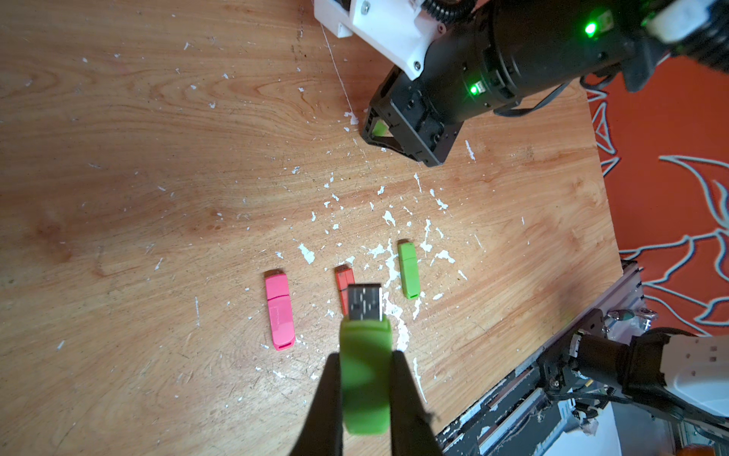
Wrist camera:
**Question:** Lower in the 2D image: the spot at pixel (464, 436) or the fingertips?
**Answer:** the spot at pixel (464, 436)

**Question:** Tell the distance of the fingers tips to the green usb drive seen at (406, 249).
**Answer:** 193 mm

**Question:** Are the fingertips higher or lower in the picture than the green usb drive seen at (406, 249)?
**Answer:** lower

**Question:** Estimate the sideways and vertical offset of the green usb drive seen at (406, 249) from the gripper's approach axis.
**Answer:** 42 mm to the right / 66 mm down

